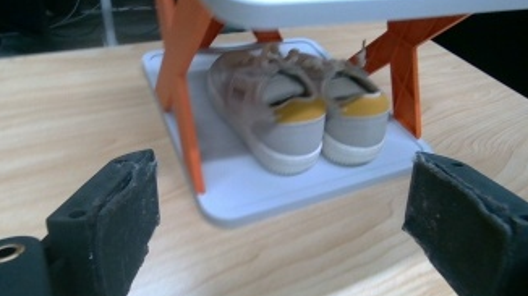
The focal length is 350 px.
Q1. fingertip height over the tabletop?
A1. The tips are 148 millimeters up.

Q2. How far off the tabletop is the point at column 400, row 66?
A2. Its height is 64 millimeters.

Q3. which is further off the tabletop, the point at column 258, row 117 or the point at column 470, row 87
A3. It's the point at column 258, row 117.

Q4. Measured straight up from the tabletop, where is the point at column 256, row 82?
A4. It's 70 millimeters up.

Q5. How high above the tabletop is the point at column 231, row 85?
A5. It's 52 millimeters up.

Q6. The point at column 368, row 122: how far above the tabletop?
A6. It's 57 millimeters up.

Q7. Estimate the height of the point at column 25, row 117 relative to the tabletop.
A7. It's 0 millimeters up.

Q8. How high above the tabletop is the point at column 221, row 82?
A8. It's 44 millimeters up.

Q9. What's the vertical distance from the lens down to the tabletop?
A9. It's 230 millimeters up.

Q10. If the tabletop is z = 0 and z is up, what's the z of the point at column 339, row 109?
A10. Its height is 61 millimeters.

